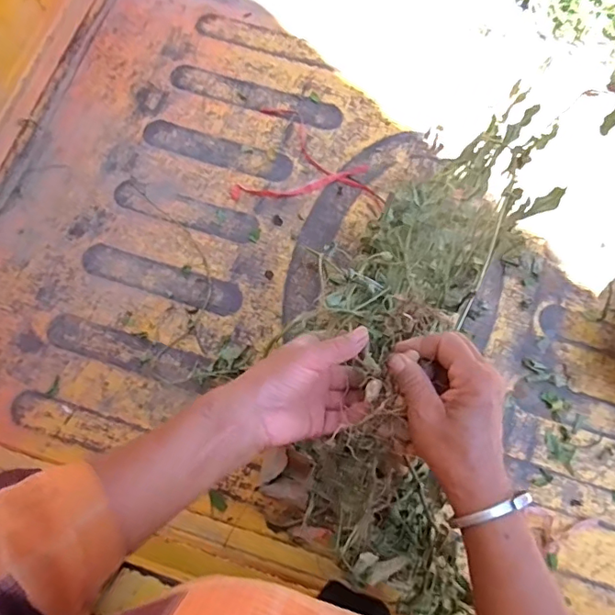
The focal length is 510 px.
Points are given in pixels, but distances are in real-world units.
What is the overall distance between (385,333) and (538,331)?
47.2 cm

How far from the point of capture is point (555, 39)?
5.437 ft

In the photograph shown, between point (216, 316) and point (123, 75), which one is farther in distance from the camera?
point (123, 75)

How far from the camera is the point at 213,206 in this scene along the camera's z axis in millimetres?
873

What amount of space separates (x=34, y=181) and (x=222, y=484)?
59.8 centimetres

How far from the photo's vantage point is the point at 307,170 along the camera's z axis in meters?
0.880

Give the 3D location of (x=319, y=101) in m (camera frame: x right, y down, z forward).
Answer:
(0.022, -0.372, 0.925)

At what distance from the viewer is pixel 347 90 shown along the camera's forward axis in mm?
935

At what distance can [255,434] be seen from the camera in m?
0.370

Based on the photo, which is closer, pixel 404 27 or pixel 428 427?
pixel 428 427

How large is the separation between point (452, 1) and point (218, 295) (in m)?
1.497

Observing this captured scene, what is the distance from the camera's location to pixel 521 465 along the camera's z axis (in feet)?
2.424

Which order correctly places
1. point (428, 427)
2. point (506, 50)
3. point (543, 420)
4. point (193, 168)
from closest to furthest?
1. point (428, 427)
2. point (543, 420)
3. point (193, 168)
4. point (506, 50)

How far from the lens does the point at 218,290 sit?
2.673 ft

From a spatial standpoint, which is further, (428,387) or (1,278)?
(1,278)

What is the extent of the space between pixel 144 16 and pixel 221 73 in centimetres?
19.8

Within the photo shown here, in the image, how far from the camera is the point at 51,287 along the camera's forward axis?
31.90 inches

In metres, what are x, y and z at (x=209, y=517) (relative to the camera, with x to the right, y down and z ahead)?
(-0.132, 0.283, 0.691)

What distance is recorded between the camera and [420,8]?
1.716m

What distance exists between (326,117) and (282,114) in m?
0.079

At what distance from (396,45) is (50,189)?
4.166ft

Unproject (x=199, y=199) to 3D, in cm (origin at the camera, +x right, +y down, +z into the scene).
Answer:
(-18.3, -18.3, 87.1)

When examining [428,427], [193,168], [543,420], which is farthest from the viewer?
[193,168]
